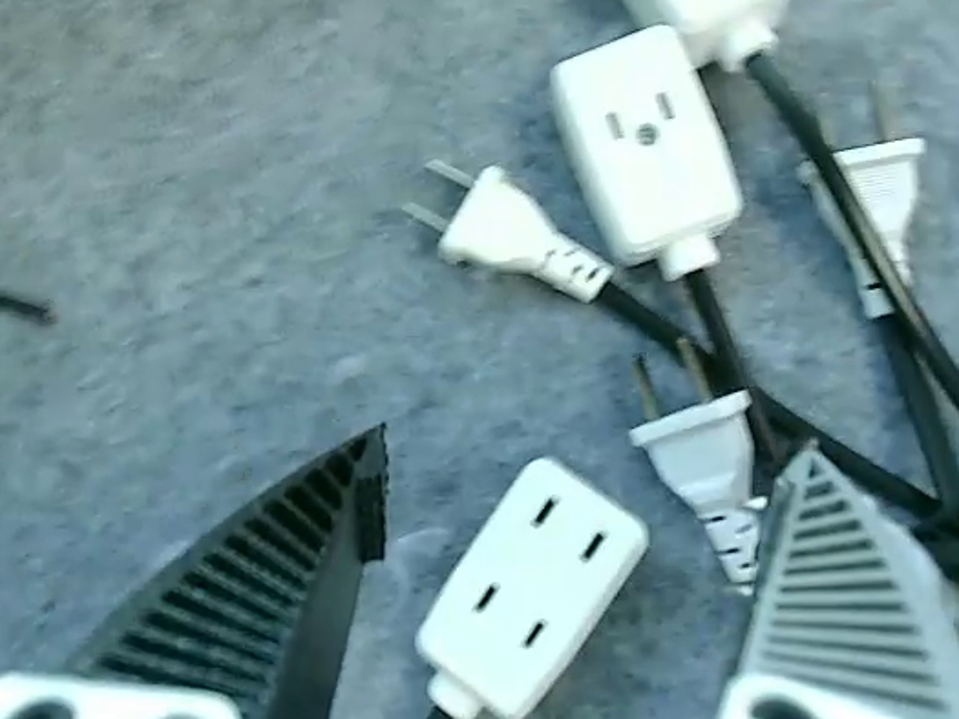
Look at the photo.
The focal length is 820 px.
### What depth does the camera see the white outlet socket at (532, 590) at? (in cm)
Its depth is about 16.8 cm.

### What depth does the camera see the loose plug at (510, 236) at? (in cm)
Maybe 19.8 cm.

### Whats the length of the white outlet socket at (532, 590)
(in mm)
57 mm end to end.

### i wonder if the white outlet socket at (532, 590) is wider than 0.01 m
yep

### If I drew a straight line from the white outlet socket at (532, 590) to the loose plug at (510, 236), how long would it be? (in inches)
My estimate is 3.2 in.

